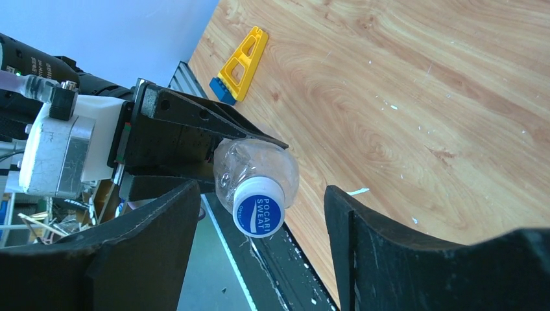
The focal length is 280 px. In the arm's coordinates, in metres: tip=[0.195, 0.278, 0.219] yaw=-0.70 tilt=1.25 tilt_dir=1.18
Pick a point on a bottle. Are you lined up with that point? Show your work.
Bottle: pixel (257, 176)
Where the gripper would land if it went straight down: (270, 188)
Offset right in the image ≈ -0.017 m
Offset up in the image ≈ 0.009 m
Image right, in the arm's axes = (cos(yaw), sin(yaw)) = (cos(-0.70), sin(-0.70)) = (0.765, -0.644)
Image up, in the arm's axes = (-sin(yaw), cos(yaw)) = (0.644, 0.765)
Move = offset right · image right + offset up · image up = -0.017 · (0.765, -0.644) + 0.009 · (0.644, 0.765) = (-0.007, 0.018) m
Target = tip + move = (0.195, 0.278) + (-0.007, 0.018) = (0.188, 0.296) m
Length of the move = √((-0.007)² + 0.018²) = 0.019 m
Lined up (within 0.02 m)? 0.019 < 0.02, so yes
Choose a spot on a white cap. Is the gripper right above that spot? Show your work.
White cap: pixel (258, 202)
Where the gripper would land if it went straight down: (270, 188)
Offset right in the image ≈ -0.006 m
Offset up in the image ≈ -0.007 m
Image right, in the arm's axes = (cos(yaw), sin(yaw)) = (cos(-0.70), sin(-0.70)) = (0.765, -0.644)
Image up, in the arm's axes = (-sin(yaw), cos(yaw)) = (0.644, 0.765)
Move = offset right · image right + offset up · image up = -0.006 · (0.765, -0.644) + (-0.007) · (0.644, 0.765) = (-0.009, -0.001) m
Target = tip + move = (0.195, 0.278) + (-0.009, -0.001) = (0.186, 0.277) m
Length of the move = √((-0.009)² + (-0.001)²) = 0.009 m
Lined up (within 0.02 m)? 0.009 < 0.02, so yes
